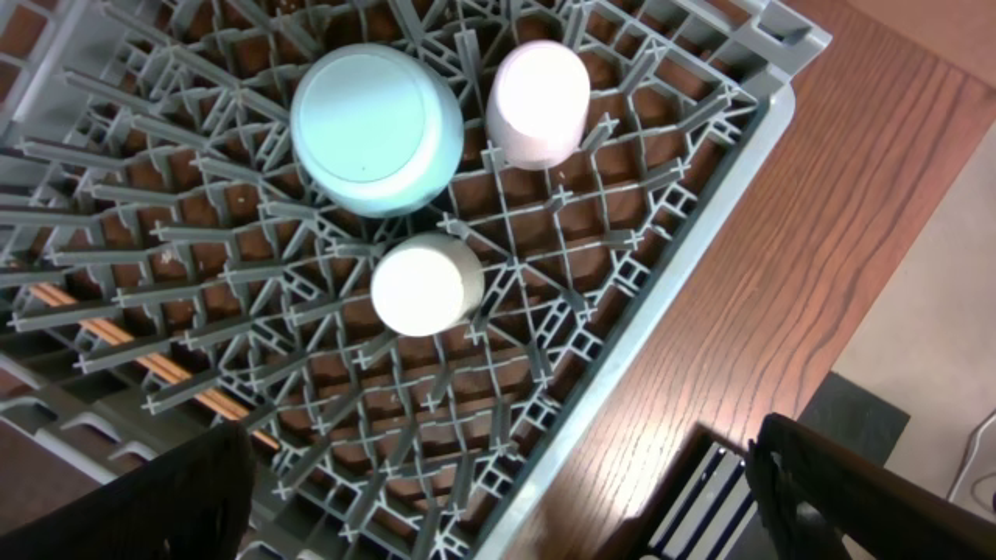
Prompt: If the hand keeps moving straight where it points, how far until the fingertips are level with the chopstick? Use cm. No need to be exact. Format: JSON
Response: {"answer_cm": 27}

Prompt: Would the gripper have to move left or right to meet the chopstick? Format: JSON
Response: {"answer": "left"}

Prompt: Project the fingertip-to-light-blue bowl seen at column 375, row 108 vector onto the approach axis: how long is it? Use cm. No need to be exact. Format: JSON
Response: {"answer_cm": 26}

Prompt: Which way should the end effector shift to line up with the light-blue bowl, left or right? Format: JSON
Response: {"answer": "left"}

